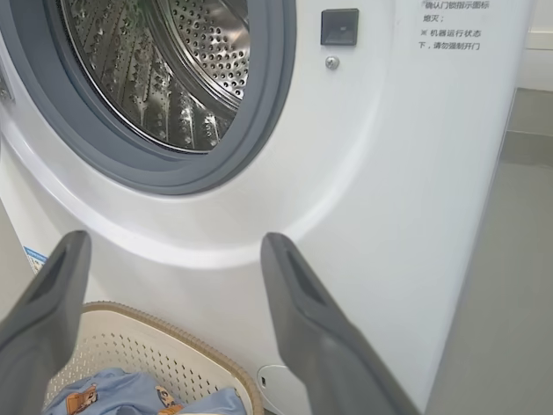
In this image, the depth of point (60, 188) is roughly 483 millimeters.
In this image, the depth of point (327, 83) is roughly 294 millimeters.
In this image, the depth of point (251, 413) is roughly 429 millimeters.
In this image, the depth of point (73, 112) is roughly 437 millimeters.
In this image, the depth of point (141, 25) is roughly 603 millimeters.
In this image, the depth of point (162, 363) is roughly 517 millimeters.
